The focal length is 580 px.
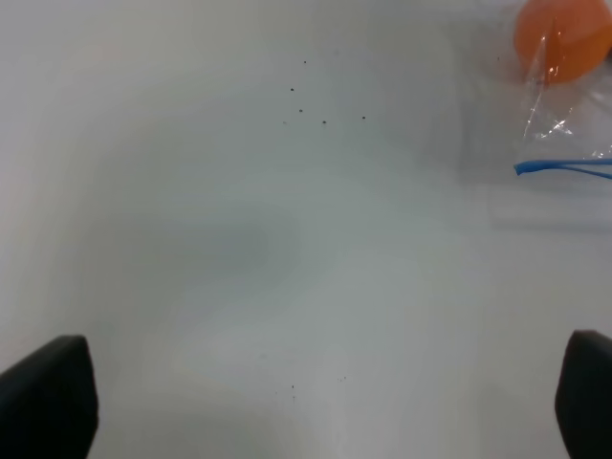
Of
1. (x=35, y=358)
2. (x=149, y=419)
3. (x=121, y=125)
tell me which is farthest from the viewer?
(x=121, y=125)

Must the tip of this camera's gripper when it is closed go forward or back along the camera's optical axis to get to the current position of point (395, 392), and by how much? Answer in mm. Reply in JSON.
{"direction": "forward", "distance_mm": 231}

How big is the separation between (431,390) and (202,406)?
0.139 meters

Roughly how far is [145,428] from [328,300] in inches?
5.37

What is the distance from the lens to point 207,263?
403mm

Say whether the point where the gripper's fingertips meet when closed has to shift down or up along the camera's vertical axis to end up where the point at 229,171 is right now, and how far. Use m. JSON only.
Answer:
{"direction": "up", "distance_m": 0.077}

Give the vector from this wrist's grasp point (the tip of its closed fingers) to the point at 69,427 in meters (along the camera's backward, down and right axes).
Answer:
(0.012, 0.007, -0.050)

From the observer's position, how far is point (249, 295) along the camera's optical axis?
390mm

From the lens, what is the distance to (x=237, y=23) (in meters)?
0.532

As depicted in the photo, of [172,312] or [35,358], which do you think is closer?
[35,358]

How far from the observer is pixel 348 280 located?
0.395 m

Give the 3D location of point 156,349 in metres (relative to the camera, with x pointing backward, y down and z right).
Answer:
(-0.370, 0.074, -0.099)

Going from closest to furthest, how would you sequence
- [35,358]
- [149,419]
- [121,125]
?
[35,358] → [149,419] → [121,125]

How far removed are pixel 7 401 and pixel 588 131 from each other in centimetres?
47.3

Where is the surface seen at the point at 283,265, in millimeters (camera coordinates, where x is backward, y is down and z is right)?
(-402, 23, -19)

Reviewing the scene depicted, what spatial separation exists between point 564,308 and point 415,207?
0.395 ft

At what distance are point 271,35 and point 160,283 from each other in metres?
0.256

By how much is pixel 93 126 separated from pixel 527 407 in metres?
0.377

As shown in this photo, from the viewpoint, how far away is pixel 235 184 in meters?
0.438

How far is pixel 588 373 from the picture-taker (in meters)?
0.111

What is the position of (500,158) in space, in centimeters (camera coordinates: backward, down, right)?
(-45.2, -5.8, 14.7)

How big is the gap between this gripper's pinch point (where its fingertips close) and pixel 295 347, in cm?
25.1

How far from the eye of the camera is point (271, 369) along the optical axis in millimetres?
363

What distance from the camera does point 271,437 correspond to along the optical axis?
341 mm

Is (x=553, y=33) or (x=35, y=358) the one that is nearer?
(x=35, y=358)

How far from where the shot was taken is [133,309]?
385 mm

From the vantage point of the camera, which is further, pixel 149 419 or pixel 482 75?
pixel 482 75
